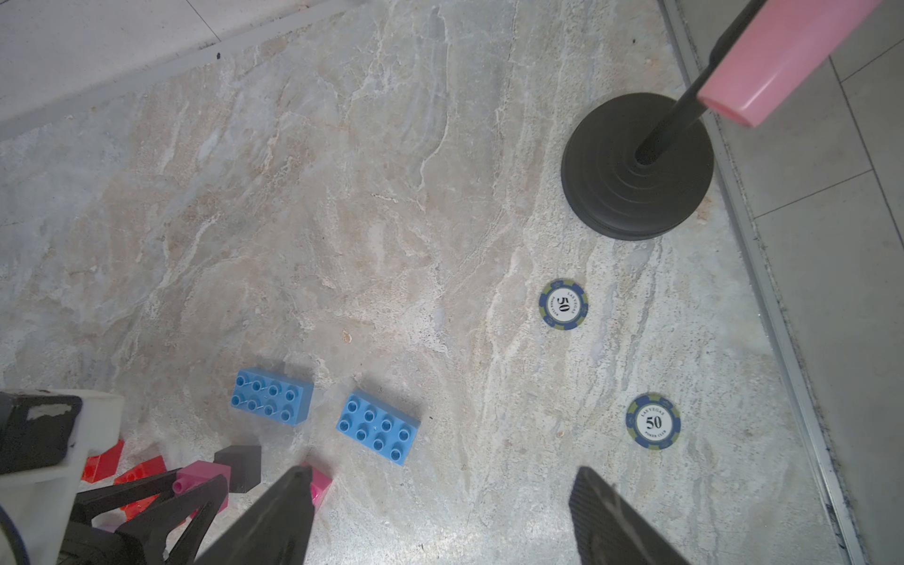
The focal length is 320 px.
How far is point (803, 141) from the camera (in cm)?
24.8
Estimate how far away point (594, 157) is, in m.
0.265
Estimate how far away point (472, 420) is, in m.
0.275
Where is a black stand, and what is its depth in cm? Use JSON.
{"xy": [635, 177], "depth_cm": 25.5}
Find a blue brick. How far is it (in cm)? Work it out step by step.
Position in the image: (375, 424)
Edge pixels: (343, 408), (411, 444)
Size in pixels = sqrt((411 - 343)^2 + (444 - 408)^2) = 77 px
True size: about 6.3 cm
Depth = focal length * true size / size in pixels = 320 * 6.3 / 77 = 26.2 cm
